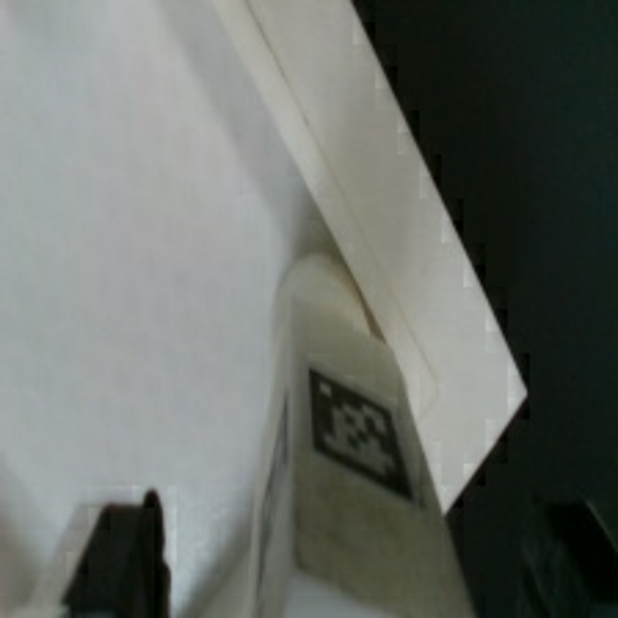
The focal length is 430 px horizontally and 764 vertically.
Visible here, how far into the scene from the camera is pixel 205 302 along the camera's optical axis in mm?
152

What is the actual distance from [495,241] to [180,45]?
113mm

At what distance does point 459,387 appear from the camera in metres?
0.13

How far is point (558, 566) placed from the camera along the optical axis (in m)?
0.07

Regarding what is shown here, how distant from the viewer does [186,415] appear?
159mm

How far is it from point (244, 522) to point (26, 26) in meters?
0.12

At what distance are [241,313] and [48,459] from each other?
7.7 cm

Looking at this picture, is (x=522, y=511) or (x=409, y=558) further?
(x=522, y=511)

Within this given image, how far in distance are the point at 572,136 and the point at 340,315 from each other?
0.300ft

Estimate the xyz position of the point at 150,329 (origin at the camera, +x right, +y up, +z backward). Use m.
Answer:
(-0.057, -0.005, -0.153)

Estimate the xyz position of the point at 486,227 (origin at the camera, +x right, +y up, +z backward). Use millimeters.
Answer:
(61, 15, -154)

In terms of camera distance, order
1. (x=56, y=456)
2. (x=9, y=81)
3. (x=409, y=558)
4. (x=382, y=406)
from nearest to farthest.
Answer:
(x=409, y=558), (x=382, y=406), (x=9, y=81), (x=56, y=456)

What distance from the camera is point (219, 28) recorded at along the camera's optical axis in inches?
5.41

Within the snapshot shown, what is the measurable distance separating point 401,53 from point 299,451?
96mm

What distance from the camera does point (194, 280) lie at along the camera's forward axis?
150 mm

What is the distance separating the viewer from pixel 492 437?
138mm

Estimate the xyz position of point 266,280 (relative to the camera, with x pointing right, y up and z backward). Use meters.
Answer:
(-0.016, 0.005, -0.151)

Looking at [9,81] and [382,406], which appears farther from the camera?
[9,81]

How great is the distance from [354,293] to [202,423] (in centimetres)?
6.4

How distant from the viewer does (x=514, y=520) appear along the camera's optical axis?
17.5cm

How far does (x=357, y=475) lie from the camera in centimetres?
7.8

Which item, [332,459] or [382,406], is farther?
[382,406]

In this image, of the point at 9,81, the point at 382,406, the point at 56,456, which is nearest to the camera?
the point at 382,406
